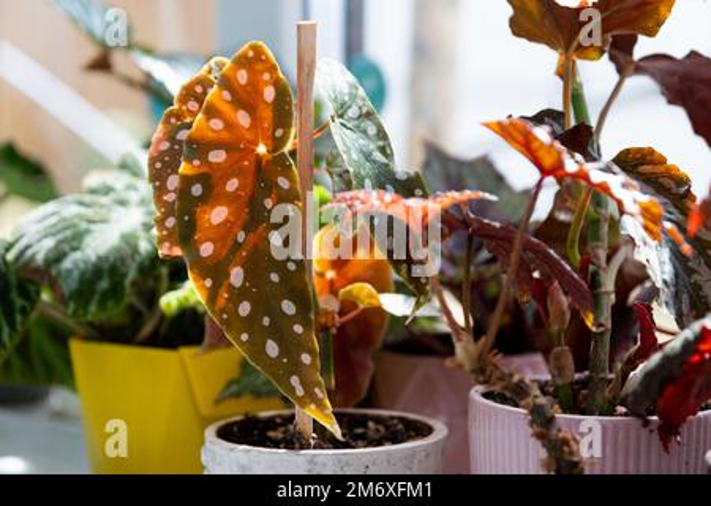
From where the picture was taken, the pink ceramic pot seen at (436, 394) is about 42 in away.
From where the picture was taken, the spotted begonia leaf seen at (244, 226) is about 32 in away.
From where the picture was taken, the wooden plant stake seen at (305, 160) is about 34 in away.
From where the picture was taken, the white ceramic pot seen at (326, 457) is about 34 in away.
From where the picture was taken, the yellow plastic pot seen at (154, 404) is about 40 in away.
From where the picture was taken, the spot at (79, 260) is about 39 in away.
